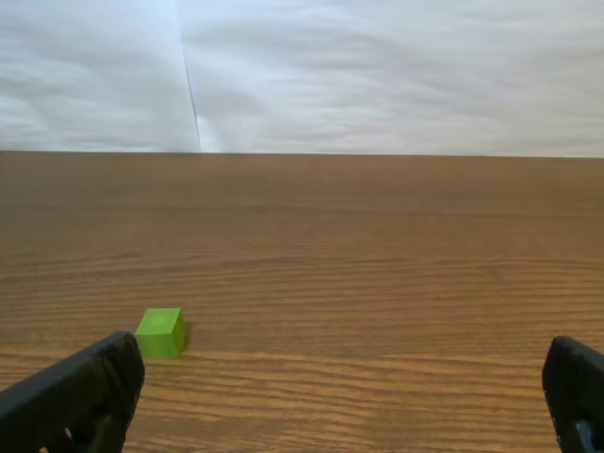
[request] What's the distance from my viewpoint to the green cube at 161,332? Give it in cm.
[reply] About 30.3 centimetres from the camera.
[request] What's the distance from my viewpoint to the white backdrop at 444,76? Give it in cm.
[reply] About 54.0 centimetres from the camera.
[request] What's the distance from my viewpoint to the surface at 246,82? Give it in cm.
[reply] About 58.2 centimetres from the camera.
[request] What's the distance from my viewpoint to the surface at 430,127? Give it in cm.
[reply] About 58.2 centimetres from the camera.
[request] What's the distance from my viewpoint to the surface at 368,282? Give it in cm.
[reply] About 37.3 centimetres from the camera.
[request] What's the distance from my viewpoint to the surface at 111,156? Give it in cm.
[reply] About 64.4 centimetres from the camera.
